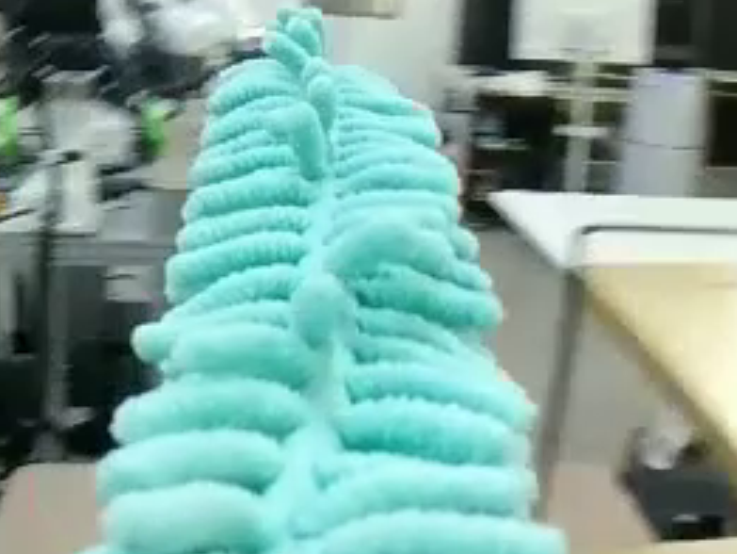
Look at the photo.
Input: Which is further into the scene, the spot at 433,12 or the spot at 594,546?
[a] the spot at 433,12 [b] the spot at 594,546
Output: a
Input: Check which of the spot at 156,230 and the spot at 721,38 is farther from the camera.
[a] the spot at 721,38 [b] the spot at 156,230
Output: a
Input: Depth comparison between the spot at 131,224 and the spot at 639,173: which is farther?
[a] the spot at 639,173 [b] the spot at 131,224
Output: a
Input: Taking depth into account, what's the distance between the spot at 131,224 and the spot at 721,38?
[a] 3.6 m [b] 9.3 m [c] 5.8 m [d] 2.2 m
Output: c
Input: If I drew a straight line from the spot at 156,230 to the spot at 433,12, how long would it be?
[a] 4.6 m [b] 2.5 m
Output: a
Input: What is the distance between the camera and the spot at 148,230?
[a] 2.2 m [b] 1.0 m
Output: a
